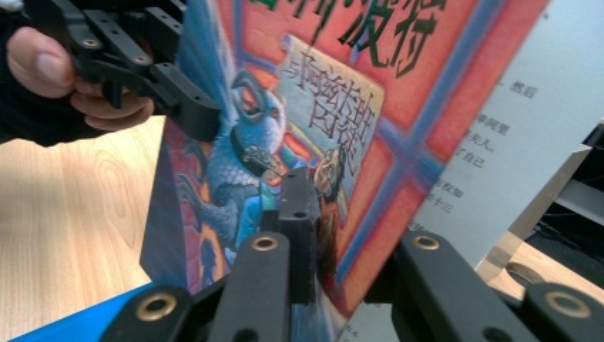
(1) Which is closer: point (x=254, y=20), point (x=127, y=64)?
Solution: Point (x=254, y=20).
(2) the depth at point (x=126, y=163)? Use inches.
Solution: 16.1 inches.
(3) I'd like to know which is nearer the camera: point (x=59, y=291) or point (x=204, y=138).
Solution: Point (x=204, y=138).
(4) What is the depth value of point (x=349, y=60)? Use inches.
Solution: 4.0 inches.
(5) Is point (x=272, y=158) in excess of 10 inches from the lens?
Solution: No.
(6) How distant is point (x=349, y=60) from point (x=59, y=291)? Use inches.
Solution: 10.9 inches.
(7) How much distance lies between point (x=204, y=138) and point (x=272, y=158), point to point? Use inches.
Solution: 1.8 inches.
